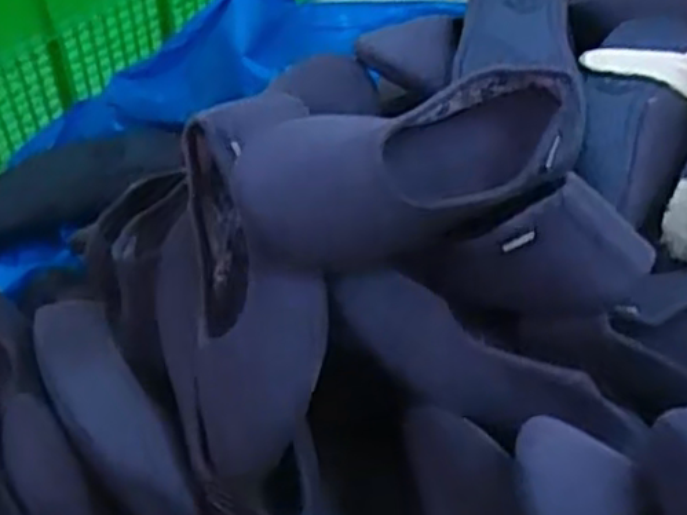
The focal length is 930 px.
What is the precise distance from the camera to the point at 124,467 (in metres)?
0.597

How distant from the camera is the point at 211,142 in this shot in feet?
1.978

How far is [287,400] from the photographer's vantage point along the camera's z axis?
1.856 feet

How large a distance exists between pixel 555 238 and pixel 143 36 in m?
0.677

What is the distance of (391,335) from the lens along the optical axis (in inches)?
23.49

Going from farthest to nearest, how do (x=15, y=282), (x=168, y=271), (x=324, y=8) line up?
1. (x=324, y=8)
2. (x=15, y=282)
3. (x=168, y=271)

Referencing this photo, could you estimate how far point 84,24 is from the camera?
98.3 centimetres

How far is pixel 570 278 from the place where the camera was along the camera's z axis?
0.570 metres

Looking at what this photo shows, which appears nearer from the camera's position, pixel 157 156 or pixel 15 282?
pixel 15 282

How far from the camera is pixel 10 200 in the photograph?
98.8 centimetres

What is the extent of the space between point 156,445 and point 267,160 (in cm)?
19.7

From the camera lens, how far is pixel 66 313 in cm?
72.4

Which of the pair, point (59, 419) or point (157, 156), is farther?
point (157, 156)

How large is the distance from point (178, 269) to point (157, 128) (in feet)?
1.290

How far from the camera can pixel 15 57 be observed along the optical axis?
3.136ft

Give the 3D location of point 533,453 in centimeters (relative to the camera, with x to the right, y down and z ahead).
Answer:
(10.4, 10.7, 51.0)

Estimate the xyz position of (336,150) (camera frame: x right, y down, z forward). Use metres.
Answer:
(-0.004, -0.065, 0.565)

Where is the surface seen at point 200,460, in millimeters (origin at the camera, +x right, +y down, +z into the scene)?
(-88, 125, 582)

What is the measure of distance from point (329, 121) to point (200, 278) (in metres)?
0.136

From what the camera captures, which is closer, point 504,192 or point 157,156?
point 504,192

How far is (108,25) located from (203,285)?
51.0cm

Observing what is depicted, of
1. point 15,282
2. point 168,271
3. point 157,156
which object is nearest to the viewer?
point 168,271

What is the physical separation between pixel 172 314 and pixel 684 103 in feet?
1.358
